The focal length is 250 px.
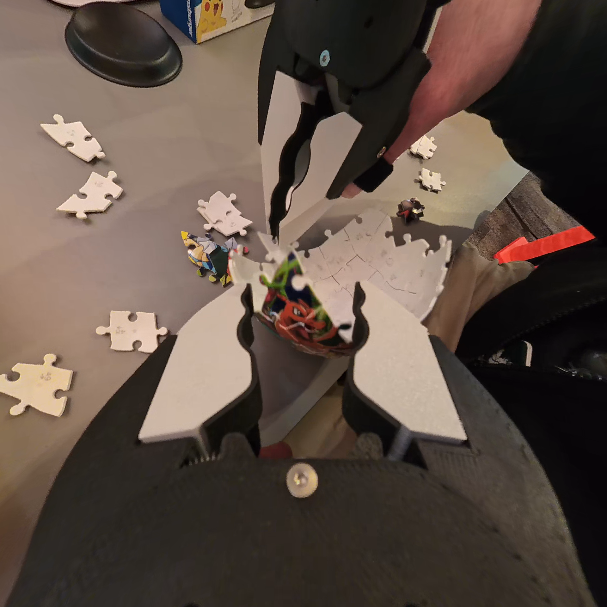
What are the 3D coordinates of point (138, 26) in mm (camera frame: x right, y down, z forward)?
(-149, -251, 231)

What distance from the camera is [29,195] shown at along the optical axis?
0.177 m

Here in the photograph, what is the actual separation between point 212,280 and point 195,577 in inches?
6.95

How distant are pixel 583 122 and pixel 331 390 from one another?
0.258m

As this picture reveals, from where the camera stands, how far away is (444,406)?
66mm

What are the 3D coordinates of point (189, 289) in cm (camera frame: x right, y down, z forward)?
(-8.6, -1.1, 19.2)

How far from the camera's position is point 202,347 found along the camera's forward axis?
85 millimetres

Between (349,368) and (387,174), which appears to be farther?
(387,174)

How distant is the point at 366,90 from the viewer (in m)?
0.121

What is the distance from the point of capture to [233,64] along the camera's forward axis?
27.1cm

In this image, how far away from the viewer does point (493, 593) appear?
1.46 inches

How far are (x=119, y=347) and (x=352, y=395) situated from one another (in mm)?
164

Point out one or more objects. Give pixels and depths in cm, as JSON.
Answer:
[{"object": "curved shell", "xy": [377, 262], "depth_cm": 18.6}]

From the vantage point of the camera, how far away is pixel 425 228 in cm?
28.7

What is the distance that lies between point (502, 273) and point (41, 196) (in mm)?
454

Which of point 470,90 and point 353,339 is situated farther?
point 470,90

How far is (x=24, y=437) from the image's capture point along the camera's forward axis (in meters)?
0.142

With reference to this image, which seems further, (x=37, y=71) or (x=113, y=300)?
(x=37, y=71)
